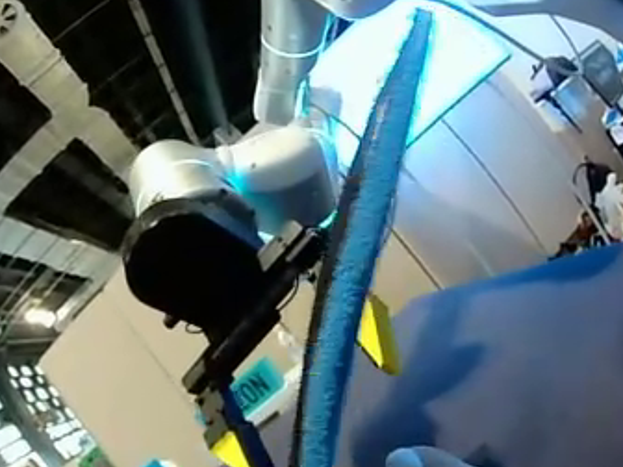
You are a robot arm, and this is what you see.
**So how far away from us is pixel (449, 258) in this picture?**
The range from the camera to pixel (449, 258) is 221.7 centimetres.

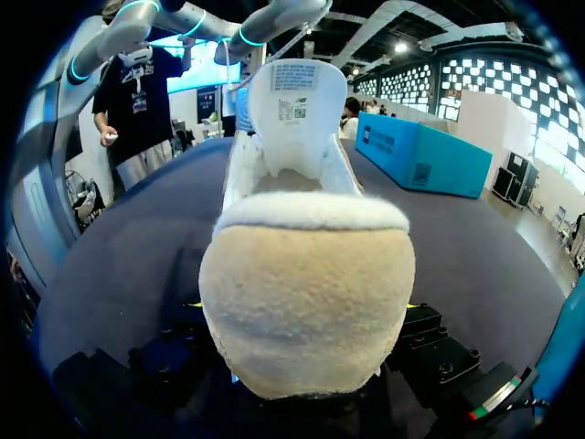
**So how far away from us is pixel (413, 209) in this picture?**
The range from the camera to pixel (413, 209) is 28.8 centimetres.

